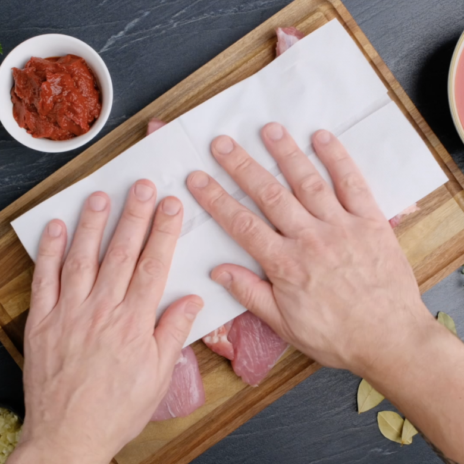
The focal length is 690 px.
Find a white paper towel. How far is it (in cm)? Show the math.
Position in the image: (241, 115)
Endpoints: (33, 257), (389, 100)
Apparent span = √((389 - 33)² + (257 - 100)²) = 389 px
True span ≈ 26.5 cm
Distance from the camera = focal length × true span / apparent span = 690 × 26.5 / 389 = 47.0 cm
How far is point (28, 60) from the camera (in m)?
0.461
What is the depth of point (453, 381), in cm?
43.4
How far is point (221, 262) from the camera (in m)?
0.468
